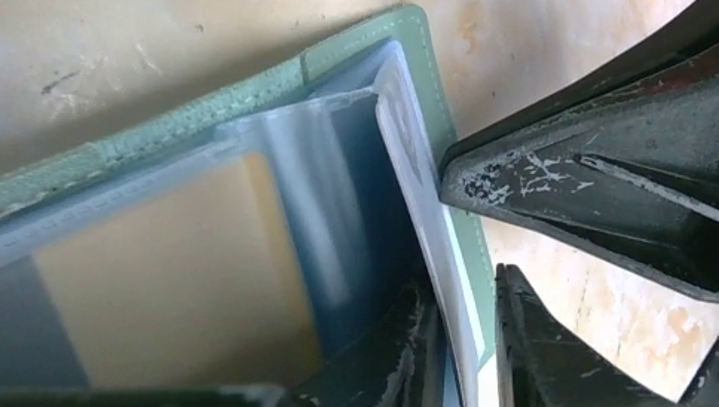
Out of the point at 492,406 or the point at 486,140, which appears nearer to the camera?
the point at 486,140

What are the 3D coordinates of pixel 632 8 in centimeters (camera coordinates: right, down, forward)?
(11.7, -8.4, 26.0)

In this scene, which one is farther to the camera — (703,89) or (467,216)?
(467,216)

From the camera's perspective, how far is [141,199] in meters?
0.114

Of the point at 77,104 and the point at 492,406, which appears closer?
the point at 77,104

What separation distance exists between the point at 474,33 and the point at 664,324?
0.196m

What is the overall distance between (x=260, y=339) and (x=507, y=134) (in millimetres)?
75

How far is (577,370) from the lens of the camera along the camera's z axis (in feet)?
0.266

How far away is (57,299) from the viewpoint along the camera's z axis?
108mm

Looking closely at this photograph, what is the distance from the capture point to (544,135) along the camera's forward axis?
5.88 inches

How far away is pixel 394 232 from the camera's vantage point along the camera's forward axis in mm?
150

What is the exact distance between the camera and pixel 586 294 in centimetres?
23.8

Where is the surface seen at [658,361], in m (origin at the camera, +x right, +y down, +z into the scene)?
(0.146, 0.078, 0.294)

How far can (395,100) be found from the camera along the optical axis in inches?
5.90

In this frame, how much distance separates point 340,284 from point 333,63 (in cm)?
4.8

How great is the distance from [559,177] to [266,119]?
73 mm

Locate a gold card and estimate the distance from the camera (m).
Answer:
[171, 285], 0.120 m

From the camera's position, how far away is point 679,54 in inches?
5.65
